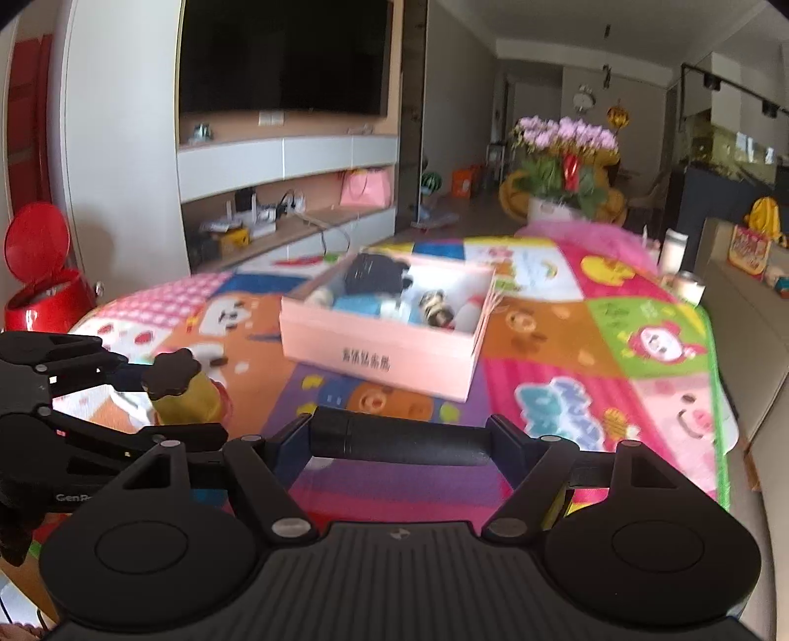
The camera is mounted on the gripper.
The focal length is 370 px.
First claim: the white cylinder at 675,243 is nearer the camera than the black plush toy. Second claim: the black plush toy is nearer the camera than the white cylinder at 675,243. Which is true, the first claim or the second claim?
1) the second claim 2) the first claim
1

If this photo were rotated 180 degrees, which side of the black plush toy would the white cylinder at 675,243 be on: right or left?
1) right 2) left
2

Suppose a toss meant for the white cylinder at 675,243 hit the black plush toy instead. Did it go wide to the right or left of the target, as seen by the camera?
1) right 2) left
2

